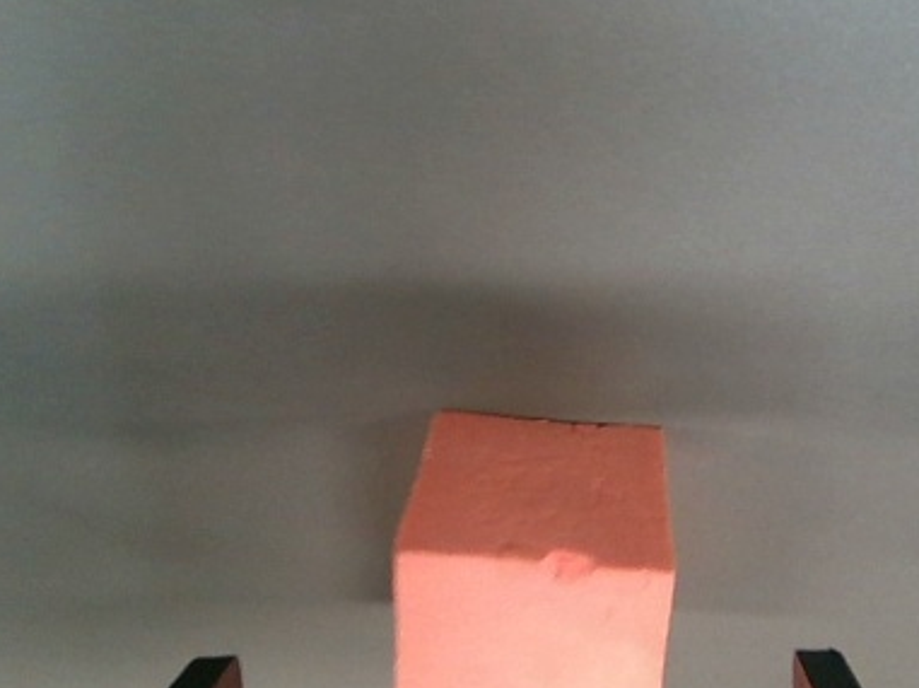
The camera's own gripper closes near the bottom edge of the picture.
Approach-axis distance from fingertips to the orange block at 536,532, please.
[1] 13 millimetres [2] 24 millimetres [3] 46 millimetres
3

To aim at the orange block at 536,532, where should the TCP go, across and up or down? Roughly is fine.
1 millimetre to the right; 9 millimetres up.

